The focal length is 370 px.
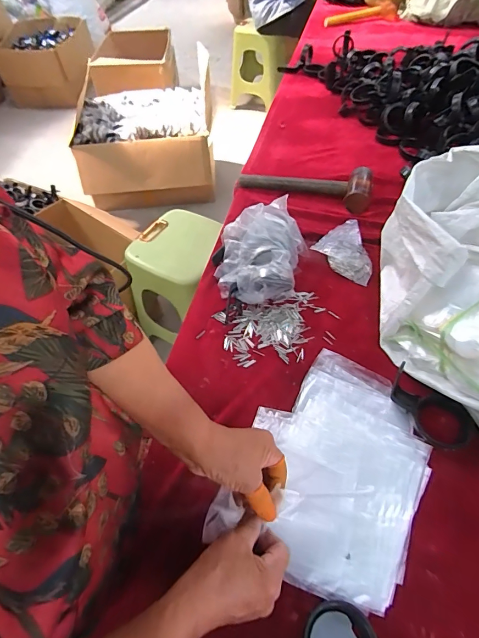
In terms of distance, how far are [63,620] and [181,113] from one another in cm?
200.5

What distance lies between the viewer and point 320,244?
72.1 centimetres

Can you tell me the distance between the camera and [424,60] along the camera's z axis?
112.9 centimetres

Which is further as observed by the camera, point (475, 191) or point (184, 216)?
point (184, 216)

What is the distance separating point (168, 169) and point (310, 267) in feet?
4.471

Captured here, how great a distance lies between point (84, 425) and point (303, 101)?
119.9 centimetres

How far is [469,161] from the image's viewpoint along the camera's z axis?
2.032 feet

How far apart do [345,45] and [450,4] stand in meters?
0.542

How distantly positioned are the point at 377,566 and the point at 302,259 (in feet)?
1.603

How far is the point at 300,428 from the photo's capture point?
493 mm

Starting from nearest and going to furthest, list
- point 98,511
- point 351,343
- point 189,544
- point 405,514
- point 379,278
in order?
point 98,511 → point 405,514 → point 189,544 → point 351,343 → point 379,278

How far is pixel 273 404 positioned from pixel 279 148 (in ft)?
2.379

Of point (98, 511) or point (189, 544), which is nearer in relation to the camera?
point (98, 511)

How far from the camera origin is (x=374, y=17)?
1551mm

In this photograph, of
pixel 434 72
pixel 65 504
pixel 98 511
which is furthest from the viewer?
pixel 434 72

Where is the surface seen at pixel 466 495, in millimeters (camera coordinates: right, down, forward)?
(279, 218, 456)

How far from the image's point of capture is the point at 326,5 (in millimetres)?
1807

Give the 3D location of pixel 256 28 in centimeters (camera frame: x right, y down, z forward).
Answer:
(11.0, -184.3, 234.5)

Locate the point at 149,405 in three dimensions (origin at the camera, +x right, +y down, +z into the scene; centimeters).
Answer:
(-8.7, 8.4, 36.0)

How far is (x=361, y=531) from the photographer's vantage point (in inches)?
16.66

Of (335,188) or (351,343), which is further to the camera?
(335,188)

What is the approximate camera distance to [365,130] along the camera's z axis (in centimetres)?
100.3

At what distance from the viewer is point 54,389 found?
21.7 centimetres
